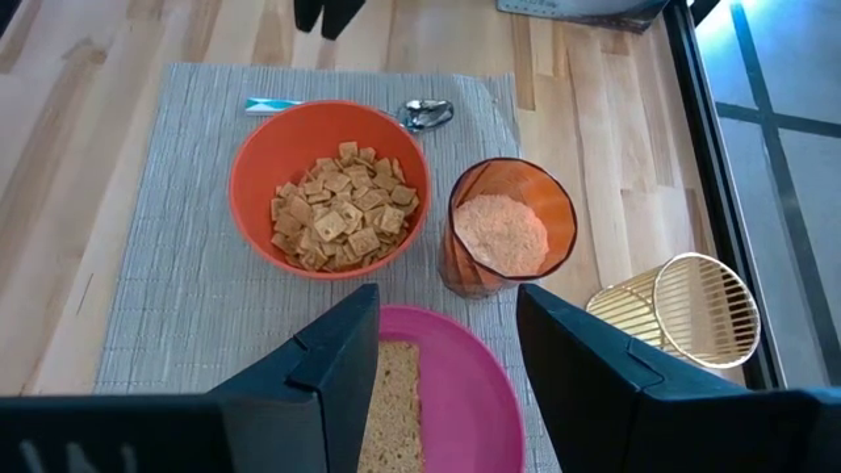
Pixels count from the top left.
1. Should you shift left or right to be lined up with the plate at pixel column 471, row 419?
Right
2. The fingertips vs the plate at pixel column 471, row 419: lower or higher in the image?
Higher
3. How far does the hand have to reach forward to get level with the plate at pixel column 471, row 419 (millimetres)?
168 mm
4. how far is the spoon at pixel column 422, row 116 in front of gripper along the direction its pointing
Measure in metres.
0.361 m
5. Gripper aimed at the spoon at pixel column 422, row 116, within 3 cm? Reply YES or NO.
YES
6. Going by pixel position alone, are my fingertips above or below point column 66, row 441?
Above
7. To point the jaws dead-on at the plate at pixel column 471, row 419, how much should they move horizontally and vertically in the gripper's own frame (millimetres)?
Right by 31 mm, then down by 198 mm
